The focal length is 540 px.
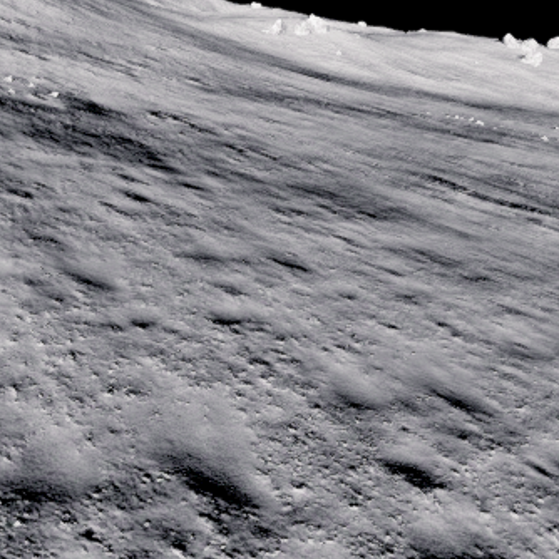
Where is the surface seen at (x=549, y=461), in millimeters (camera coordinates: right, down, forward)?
(3337, 2221, 7609)

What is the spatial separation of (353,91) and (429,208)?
103 feet

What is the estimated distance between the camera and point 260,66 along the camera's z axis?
44.8 meters

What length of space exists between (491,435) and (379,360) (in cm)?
172

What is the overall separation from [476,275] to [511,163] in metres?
17.8

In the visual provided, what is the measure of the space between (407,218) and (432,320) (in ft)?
19.5

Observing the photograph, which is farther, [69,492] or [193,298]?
[193,298]

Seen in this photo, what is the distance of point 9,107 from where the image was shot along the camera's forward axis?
1612 cm

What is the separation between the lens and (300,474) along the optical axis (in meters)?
6.14

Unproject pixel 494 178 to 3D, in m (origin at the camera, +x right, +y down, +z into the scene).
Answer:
(8.91, -4.42, 23.67)

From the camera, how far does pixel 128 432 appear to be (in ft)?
19.4

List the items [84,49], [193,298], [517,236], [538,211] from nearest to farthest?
[193,298] → [517,236] → [538,211] → [84,49]

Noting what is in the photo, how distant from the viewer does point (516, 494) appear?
687 cm

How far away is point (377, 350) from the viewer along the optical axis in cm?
885

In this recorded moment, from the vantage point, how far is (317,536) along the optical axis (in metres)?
5.52

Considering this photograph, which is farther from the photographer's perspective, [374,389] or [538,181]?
[538,181]

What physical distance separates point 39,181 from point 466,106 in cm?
5267

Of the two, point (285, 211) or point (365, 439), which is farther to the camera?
point (285, 211)

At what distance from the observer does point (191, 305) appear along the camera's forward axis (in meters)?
8.53

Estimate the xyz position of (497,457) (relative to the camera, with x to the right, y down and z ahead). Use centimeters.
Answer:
(263, 214, 737)

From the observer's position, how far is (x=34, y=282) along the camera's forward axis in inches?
310

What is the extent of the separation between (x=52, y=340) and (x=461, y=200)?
15558 millimetres

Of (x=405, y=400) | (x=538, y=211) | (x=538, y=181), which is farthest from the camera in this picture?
(x=538, y=181)
